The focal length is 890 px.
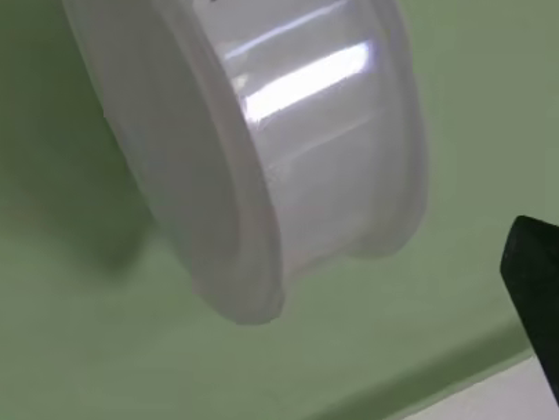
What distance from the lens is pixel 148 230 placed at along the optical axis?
0.251 metres

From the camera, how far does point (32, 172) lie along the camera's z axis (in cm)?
23.9

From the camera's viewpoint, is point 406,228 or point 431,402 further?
point 431,402

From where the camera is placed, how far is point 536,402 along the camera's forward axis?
0.974 feet

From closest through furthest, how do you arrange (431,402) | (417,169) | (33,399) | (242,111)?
(242,111), (417,169), (33,399), (431,402)

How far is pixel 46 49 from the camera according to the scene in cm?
24.1

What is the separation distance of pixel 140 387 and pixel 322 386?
55 mm

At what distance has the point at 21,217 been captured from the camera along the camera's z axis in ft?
0.778

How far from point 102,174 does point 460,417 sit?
0.134m

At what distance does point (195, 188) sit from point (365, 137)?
0.117ft

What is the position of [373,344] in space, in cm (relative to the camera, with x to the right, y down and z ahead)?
(2.7, 4.1, 27.5)

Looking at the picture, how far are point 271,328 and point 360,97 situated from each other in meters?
0.112

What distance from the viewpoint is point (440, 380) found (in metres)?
0.281

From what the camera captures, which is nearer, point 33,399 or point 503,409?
point 33,399

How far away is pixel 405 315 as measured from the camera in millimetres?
280

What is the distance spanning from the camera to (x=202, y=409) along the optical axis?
0.836 ft

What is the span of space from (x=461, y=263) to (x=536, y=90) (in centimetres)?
5.9

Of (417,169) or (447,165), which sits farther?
(447,165)

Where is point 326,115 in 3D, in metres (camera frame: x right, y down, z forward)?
(0.007, -0.017, 0.163)

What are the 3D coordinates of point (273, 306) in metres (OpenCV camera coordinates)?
(-0.002, 0.020, 0.187)

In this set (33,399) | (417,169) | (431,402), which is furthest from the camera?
(431,402)

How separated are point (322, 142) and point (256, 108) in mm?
16

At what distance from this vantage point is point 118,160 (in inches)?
9.76
